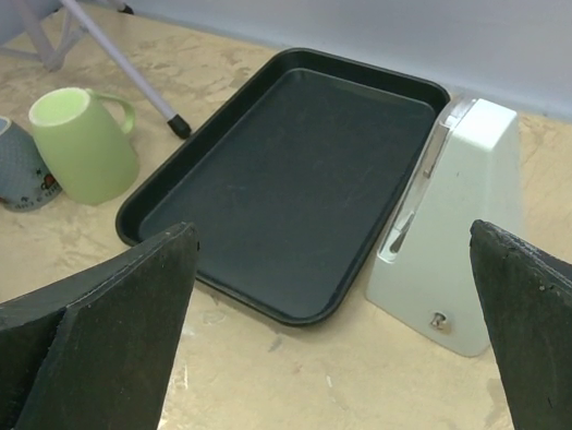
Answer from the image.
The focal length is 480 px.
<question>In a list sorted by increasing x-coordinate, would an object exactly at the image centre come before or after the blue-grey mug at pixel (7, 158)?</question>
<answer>after</answer>
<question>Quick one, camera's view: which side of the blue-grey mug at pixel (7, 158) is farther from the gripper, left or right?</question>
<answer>left</answer>
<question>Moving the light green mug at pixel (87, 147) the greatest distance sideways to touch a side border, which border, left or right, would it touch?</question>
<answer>right</answer>
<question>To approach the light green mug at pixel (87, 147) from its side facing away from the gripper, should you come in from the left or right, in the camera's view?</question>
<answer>left</answer>
